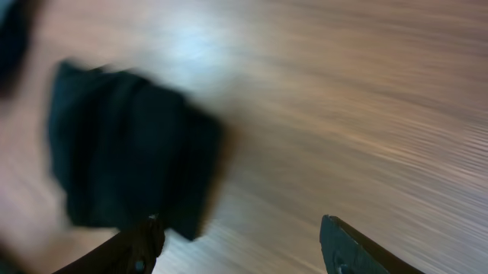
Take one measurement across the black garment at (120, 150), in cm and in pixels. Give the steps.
Physical span ≈ 16.7 cm
Opposite edges: (49, 140), (213, 165)
Apparent span = sqrt((213 - 49)^2 + (165 - 140)^2) = 166 px
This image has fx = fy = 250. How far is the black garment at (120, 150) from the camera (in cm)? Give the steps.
Depth = focal length * physical span / apparent span = 250 * 16.7 / 166 = 25.2 cm
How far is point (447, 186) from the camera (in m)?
0.198
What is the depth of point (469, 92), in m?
0.195
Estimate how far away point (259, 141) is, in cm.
25.6
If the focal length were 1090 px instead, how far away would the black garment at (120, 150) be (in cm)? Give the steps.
Depth = focal length * physical span / apparent span = 1090 * 16.7 / 166 = 109.7 cm
